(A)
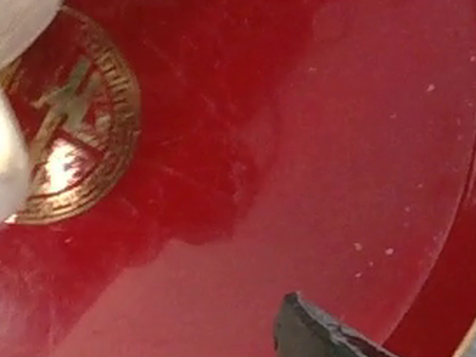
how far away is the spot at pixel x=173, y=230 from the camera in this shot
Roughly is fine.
The spot at pixel x=173, y=230 sits about 0.25 m away.
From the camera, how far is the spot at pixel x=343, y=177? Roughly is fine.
0.25 m from the camera.
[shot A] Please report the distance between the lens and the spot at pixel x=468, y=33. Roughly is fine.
Around 0.25 m.
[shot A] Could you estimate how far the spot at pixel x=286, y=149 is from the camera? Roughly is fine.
The depth is 0.25 m.
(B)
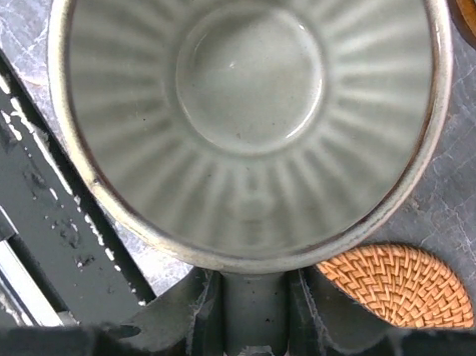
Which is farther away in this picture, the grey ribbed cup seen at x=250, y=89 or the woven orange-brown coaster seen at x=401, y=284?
The woven orange-brown coaster is deeper.
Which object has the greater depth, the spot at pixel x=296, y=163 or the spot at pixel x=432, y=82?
It would be the spot at pixel x=296, y=163.
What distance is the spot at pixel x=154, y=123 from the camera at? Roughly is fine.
It's roughly 0.13 m from the lens.
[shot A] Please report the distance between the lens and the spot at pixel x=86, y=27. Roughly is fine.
Depth: 0.23 m.
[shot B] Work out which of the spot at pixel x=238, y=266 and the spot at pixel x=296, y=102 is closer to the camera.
That's the spot at pixel x=238, y=266.
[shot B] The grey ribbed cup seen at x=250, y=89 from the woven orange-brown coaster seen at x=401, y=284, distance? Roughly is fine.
That's roughly 0.14 m.
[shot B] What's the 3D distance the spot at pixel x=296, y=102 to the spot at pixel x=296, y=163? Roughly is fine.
They're about 0.02 m apart.
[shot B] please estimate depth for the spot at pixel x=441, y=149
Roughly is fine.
I'd estimate 0.20 m.
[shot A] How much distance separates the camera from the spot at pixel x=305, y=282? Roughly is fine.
The depth is 0.26 m.
